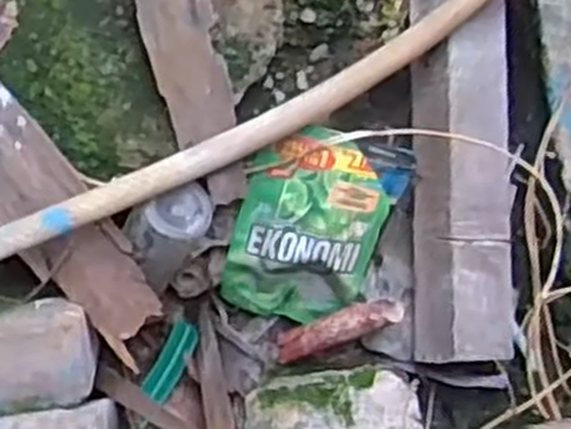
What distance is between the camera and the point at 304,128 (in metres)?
0.600

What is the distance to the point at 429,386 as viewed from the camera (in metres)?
0.647

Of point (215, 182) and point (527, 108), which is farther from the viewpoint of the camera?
point (527, 108)

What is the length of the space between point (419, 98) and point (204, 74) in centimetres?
15.4

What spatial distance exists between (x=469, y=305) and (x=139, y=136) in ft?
0.783

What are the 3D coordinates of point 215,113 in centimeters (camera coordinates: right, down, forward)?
(-4.4, -6.4, 58.0)

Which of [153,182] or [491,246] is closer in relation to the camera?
[153,182]

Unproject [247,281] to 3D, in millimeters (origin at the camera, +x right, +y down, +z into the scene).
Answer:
(-27, 48, 665)

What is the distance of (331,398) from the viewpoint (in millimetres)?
604

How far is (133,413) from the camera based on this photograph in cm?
69.8

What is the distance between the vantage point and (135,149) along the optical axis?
23.17 inches

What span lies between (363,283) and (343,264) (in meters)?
0.028

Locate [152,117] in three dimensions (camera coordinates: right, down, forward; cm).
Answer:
(-8.5, -6.2, 58.3)

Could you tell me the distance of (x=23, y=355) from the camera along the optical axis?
57.1 centimetres

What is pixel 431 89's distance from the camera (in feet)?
2.050

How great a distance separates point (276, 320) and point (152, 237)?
0.145 meters

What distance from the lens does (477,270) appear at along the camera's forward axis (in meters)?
0.621

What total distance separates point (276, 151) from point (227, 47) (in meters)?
0.076

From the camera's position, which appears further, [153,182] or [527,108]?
[527,108]

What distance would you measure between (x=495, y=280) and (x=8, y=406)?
32.4 cm

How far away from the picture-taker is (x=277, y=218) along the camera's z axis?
63.0 centimetres
